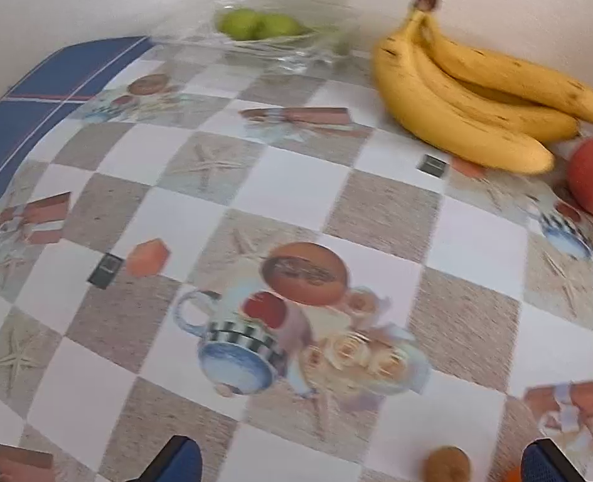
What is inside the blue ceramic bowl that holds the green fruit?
The green fruit is in clear plastic, not a blue ceramic bowl.
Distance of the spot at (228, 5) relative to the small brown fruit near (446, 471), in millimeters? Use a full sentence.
The real-world distance between the small brown fruit near (446, 471) and the spot at (228, 5) is approximately 483 mm.
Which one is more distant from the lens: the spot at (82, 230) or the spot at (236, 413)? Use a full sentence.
Comparing how far the spot at (82, 230) and the spot at (236, 413) are from the camera, the farther is the spot at (82, 230).
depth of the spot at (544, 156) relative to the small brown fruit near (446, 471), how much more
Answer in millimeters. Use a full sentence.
The spot at (544, 156) is farther from the camera than the small brown fruit near (446, 471) by 114 mm.
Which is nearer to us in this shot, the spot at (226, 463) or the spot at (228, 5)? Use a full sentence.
Looking at the spot at (226, 463) and the spot at (228, 5), the camera sits closer to the spot at (226, 463).
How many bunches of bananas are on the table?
Just one bunch.
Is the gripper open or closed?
The gripper is open, with its two fingers wide apart.
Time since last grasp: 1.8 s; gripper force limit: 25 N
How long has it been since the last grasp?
It has been 1.8 s since the last grasp.
